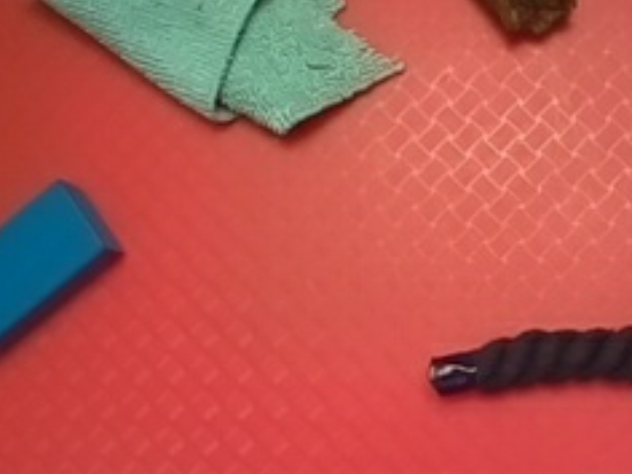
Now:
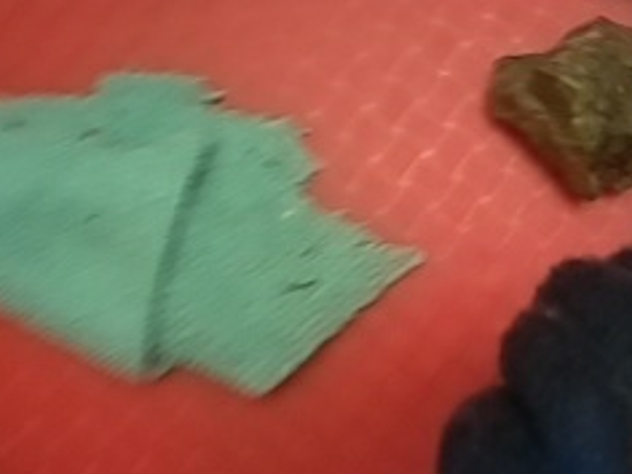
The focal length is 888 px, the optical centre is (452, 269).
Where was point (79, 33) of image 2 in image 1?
out of view
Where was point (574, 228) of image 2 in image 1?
[507, 60]
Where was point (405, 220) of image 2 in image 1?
[395, 42]
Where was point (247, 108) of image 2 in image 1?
out of view
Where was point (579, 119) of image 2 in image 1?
out of view
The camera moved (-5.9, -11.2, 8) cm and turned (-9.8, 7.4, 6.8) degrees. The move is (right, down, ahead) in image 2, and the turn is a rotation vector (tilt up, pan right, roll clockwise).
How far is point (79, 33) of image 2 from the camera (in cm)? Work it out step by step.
In image 1: out of view, so can't triangulate
Depth by eye ≈ 19.3 cm
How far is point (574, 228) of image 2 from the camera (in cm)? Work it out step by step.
In image 1: (507, 60)
Lens distortion: small
Without the rotation = (507, 60) rotated by (9.8, -7.4, -6.8) degrees = (356, -108)
Parallax in y = -108 - 228 = -336 px
Pixels from centre = -108 - 269 = -377 px
Depth = (focal length × move down - pixels from centre × move ahead) / parallax = (888 × (-11.2) - (-377) × 8) / (-336) = (-9945.6 - (-3016)) / (-336) = -6929.6 / (-336) = 20.6 cm
